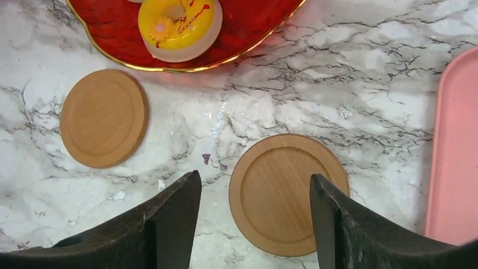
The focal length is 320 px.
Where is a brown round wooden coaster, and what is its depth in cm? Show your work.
Position in the image: (105, 108)
Edge pixels: (88, 166), (120, 71)
Size in pixels = √((120 - 88)² + (166 - 71)²) = 100 px
True size ≈ 8.9 cm
Distance from the camera = focal length × true size / size in pixels = 320 × 8.9 / 100 = 28.5 cm
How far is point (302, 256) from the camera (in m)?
0.24
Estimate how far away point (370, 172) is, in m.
0.23
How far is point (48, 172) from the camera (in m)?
0.30
